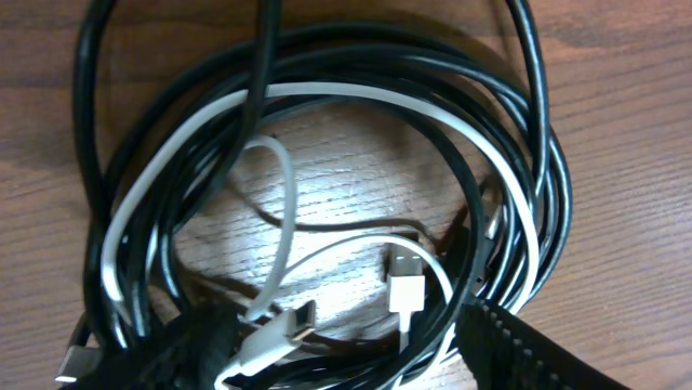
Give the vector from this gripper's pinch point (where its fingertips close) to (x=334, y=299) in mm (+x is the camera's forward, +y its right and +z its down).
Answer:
(43, -5, 7)

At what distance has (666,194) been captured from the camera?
0.488 feet

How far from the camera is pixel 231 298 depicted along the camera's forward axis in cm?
13.0

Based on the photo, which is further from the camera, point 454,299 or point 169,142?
point 454,299

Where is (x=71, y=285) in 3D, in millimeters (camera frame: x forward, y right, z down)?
(117, -93, 30)

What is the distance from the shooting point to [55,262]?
0.11 metres

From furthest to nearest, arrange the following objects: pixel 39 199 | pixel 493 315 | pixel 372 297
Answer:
pixel 372 297
pixel 39 199
pixel 493 315

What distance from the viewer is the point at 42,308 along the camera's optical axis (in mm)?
118

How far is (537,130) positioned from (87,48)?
12.7cm

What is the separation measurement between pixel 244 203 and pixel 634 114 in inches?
5.75

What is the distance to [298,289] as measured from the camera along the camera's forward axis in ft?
0.44

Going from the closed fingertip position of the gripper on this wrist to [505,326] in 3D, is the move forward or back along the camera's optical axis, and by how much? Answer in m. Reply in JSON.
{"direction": "back", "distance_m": 0.017}

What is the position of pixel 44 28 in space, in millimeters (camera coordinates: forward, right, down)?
(89, -78, -43)

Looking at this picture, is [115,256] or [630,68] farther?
[630,68]

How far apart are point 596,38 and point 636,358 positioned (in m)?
0.18

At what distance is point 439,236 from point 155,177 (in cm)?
9.9

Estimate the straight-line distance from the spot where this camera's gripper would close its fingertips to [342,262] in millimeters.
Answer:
39

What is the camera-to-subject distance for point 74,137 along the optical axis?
0.328 ft

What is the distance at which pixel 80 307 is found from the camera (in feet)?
0.40

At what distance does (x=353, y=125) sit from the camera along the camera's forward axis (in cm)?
11.3

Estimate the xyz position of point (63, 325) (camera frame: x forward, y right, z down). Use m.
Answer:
(0.122, -0.100, 0.046)

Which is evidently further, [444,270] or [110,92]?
[444,270]

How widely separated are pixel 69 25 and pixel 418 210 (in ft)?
0.38

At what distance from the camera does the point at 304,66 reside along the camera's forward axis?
92 mm

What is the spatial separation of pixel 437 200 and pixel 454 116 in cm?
4.2

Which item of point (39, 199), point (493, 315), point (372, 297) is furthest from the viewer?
point (372, 297)

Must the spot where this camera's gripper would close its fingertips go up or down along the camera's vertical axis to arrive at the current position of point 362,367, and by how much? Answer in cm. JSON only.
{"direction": "down", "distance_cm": 3.5}
